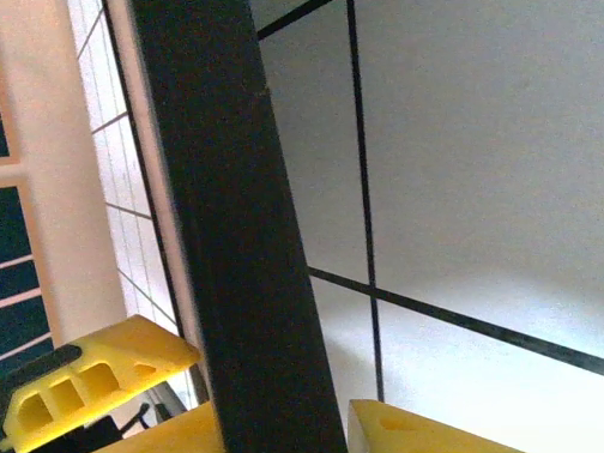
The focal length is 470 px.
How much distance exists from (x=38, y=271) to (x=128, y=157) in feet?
1.14

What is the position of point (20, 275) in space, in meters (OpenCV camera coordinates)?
(-0.425, 0.073, 0.697)

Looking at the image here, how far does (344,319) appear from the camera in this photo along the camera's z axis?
18.6cm

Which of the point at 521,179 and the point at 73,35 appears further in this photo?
the point at 73,35

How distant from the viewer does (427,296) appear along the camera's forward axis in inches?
5.66

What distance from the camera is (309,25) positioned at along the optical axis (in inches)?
6.74

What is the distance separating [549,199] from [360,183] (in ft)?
0.22

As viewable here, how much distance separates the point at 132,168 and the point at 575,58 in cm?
44.4

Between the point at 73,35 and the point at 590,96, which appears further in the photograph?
the point at 73,35

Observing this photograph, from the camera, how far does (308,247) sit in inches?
7.89

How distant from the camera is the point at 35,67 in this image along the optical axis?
0.69 m

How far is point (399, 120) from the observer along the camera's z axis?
141 mm

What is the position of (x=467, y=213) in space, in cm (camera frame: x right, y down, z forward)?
(4.3, -0.3, 12.5)

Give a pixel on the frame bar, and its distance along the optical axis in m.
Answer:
(219, 198), 0.059 m

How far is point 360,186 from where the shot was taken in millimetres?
163

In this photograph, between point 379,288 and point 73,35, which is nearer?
point 379,288

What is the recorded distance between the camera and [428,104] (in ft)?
0.43
